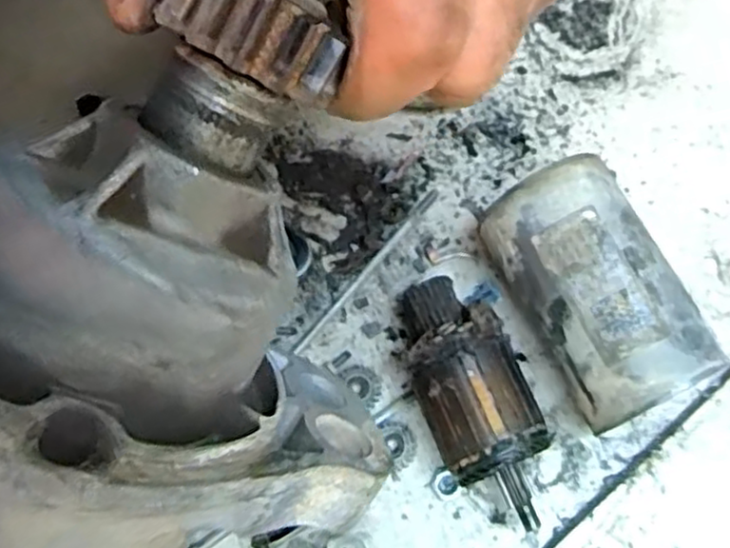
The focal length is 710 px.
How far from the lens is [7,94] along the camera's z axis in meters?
0.401

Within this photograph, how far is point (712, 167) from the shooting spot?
0.355 metres

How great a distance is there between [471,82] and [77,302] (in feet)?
0.258

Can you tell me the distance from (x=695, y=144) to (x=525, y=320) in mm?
137

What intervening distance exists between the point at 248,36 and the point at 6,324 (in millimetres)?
59

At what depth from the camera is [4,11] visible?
41.7 centimetres

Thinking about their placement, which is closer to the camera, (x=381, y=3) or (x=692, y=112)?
(x=381, y=3)

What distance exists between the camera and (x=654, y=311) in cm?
26.6

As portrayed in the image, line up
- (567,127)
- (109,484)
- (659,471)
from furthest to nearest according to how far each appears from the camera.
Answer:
(567,127)
(659,471)
(109,484)

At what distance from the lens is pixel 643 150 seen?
0.359 metres

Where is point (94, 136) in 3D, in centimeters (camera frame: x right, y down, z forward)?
(-4.5, -2.3, 12.5)

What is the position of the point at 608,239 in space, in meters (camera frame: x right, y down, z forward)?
(0.098, -0.014, 0.277)

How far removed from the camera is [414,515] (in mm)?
310

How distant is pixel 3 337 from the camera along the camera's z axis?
0.115 m

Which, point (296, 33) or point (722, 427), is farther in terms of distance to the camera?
point (722, 427)

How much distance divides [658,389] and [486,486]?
92 millimetres

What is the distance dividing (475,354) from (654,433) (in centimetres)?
9.9

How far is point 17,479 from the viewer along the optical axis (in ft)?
0.358

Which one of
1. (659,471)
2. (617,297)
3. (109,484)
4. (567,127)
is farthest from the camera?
(567,127)

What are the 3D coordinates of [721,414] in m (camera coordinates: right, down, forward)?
(0.164, 0.064, 0.314)

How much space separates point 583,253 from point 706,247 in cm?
10.6

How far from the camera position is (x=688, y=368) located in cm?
25.8
